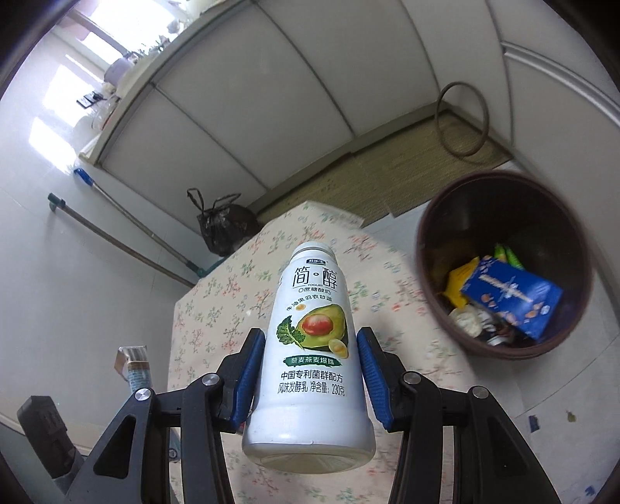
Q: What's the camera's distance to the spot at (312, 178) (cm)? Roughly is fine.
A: 92 cm
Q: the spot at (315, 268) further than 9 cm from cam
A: yes
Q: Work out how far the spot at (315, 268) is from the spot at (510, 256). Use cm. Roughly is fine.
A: 42 cm
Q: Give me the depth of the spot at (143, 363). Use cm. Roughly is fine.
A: 16 cm
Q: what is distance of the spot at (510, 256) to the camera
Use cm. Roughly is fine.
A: 33 cm
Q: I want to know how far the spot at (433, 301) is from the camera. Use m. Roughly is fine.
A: 0.24 m
